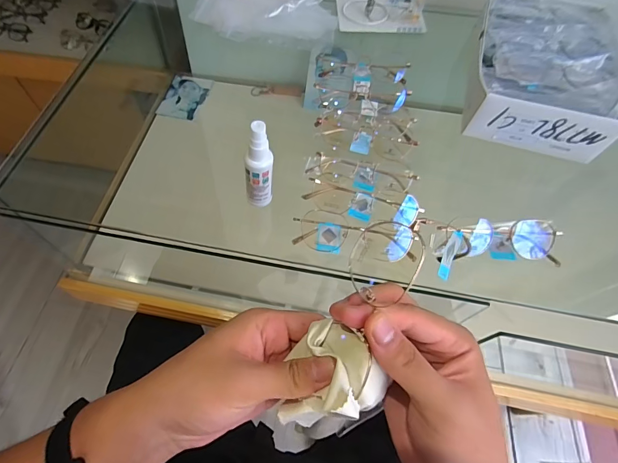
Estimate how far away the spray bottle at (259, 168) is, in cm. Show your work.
Edges: (259, 120), (259, 207)
Physical size ≈ 9.0 cm
Size in pixels = 207 - 120 = 87 px
Focal length ≈ 350 px
Distance = focal length × physical size / size in pixels = 350 × 9.0 / 87 = 36.2 cm
